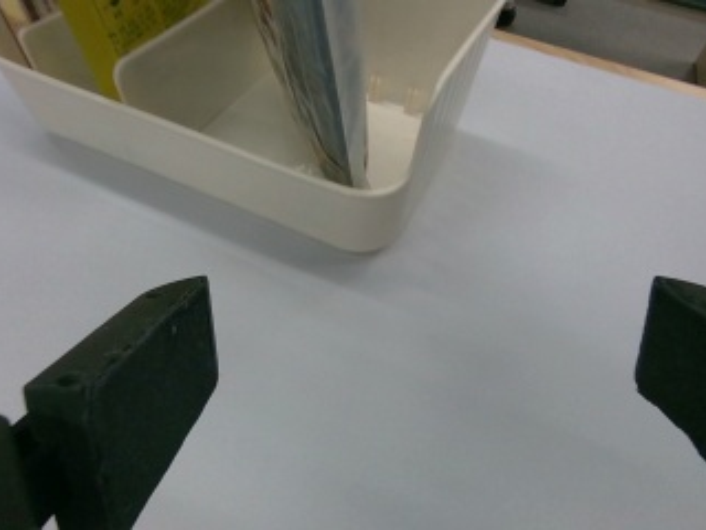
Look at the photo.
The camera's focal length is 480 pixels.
pixel <206, 489> further than 80 mm from cam
Reply YES or NO.
YES

closest to cam between pixel <332, 356> and pixel <245, 495>?
Should be pixel <245, 495>.

Distance from pixel <680, 93> to pixel <464, 325>?
roughly 289 mm

Which is further into the scene, pixel <680, 93> or pixel <159, 186>?
Pixel <680, 93> is further.

How far is pixel <528, 330> from me, looking through this camera?
It's about 214 mm away.

